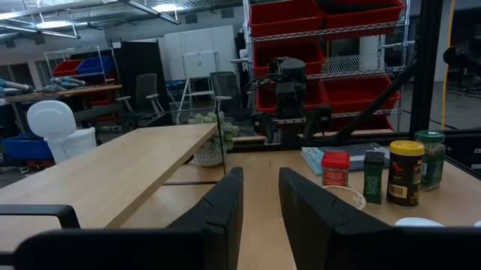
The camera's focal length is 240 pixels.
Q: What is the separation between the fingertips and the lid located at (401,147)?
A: About 37.8 centimetres from the lid located at (401,147).
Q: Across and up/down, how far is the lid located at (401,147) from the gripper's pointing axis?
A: You'd move 24.8 centimetres to the right and 9.4 centimetres down.
